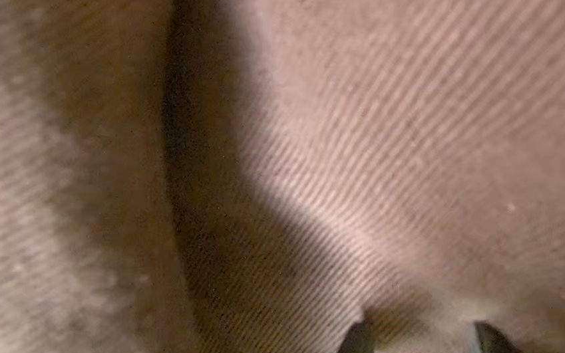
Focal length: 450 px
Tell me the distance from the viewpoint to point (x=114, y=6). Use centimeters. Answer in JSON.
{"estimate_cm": 6.9}

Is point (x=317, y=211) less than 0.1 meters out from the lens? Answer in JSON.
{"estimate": true}

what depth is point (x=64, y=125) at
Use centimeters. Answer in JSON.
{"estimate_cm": 7.2}

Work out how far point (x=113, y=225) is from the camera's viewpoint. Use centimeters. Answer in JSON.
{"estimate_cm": 8.1}

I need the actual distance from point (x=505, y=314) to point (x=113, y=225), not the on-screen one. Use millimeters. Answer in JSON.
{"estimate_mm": 67}

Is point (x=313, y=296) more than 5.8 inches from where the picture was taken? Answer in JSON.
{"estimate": false}

